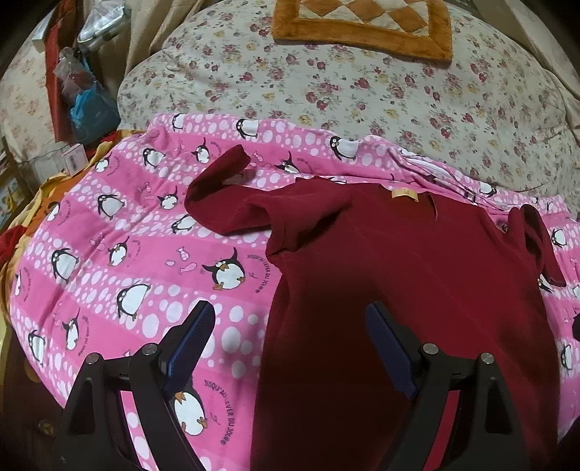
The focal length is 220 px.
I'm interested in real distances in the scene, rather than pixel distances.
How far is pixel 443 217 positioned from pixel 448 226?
2.2 cm

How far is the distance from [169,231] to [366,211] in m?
0.27

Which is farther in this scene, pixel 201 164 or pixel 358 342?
pixel 201 164

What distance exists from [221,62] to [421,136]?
475 mm

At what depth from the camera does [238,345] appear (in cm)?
16.3

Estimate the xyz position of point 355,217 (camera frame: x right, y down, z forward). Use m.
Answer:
(0.084, -0.033, 0.278)

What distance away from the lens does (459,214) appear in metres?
0.28

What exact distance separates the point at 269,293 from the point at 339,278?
0.07 metres

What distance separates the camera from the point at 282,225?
183 mm

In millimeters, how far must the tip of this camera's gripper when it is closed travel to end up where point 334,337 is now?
58

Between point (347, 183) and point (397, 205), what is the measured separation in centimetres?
9.7

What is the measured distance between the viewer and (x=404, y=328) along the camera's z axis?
0.273 feet

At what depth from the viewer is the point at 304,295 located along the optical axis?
0.18m

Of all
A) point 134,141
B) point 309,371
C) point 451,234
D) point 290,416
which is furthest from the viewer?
point 134,141

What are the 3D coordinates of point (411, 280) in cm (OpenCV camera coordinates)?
(12.3, 3.8, 20.0)

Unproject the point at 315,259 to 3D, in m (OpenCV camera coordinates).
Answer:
(0.025, 0.017, 0.219)

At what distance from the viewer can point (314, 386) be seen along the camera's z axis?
129 millimetres

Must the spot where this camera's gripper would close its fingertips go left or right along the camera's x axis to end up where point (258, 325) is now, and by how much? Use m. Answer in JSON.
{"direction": "left", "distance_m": 0.026}

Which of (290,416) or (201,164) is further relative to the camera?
(201,164)

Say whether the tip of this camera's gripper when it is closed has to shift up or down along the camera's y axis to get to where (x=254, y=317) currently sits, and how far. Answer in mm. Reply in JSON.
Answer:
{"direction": "down", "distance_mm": 29}

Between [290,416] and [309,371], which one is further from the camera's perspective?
[309,371]

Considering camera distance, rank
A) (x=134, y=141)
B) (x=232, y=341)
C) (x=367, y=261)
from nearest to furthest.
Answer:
(x=232, y=341), (x=367, y=261), (x=134, y=141)

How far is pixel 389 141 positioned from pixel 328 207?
23.6 cm

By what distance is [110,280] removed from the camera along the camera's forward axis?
219 millimetres

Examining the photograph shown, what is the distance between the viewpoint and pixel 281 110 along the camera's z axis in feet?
1.28

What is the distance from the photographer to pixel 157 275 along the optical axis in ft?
0.71

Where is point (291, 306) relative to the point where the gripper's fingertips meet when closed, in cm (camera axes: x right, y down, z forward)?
(0.1, 1.6, 4.4)
